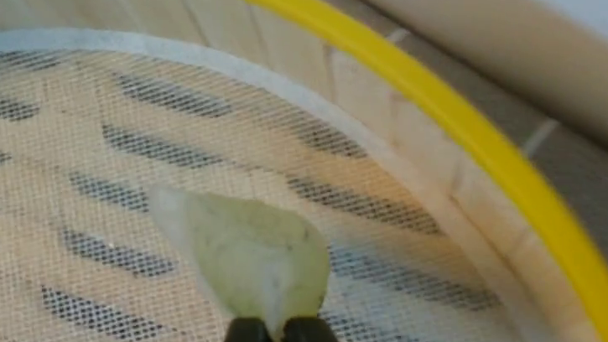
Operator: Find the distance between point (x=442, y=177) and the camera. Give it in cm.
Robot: Approx. 14.7 cm
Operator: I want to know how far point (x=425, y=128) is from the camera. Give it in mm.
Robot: Approx. 134 mm
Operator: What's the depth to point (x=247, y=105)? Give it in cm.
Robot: Approx. 17.4 cm
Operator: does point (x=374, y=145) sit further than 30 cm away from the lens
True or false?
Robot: False
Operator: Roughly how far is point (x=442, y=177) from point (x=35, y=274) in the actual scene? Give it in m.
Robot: Approx. 0.094 m
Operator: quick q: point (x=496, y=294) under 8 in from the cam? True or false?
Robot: True
